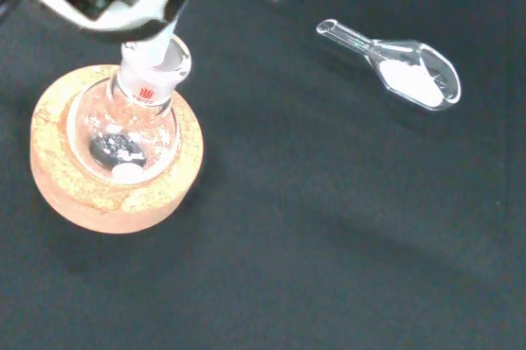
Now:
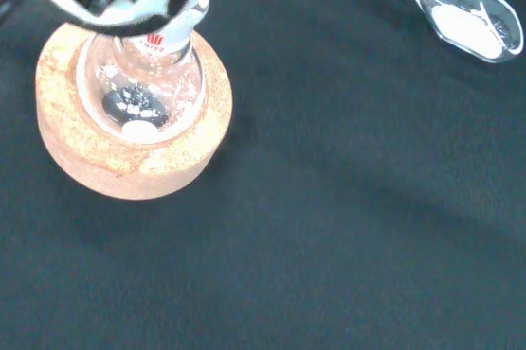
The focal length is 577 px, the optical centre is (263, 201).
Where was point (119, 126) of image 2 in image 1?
[105, 169]
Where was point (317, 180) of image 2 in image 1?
[280, 215]
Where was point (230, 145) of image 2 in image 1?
[202, 184]
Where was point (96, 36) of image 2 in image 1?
[87, 89]
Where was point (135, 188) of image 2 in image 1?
[117, 224]
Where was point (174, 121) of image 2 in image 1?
[152, 164]
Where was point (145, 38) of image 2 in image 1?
[129, 97]
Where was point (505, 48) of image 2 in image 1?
[444, 98]
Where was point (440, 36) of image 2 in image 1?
[387, 88]
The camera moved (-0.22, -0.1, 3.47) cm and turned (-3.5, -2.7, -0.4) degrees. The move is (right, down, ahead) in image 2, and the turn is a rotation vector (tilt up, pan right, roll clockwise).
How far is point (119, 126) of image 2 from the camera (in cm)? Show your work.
In image 1: (105, 169)
Lens distortion: small
With the camera's turn undone = (105, 169) rotated by (3.5, 2.7, 0.4) degrees = (133, 133)
Disparity in x = 133 - 119 = 14 px
Pixels from centre = 133 - 263 = -130 px
Depth = (focal length × move right - pixels from centre × move ahead) / disparity = (577 × (-0.22) - (-130) × 3.47) / 14 = (-126.94 - (-451.1)) / 14 = 324.16 / 14 = 23.2 cm
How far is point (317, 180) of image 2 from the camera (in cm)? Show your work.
In image 1: (280, 215)
Lens distortion: small
With the camera's turn undone = (280, 215) rotated by (3.5, 2.7, 0.4) degrees = (307, 180)
Disparity in x = 307 - 317 = -10 px
Pixels from centre = 307 - 263 = 44 px
Depth = (focal length × move right - pixels from centre × move ahead) / disparity = (577 × (-0.22) - 44 × 3.47) / (-10) = (-126.94 - 152.68) / (-10) = -279.62 / (-10) = 28.0 cm
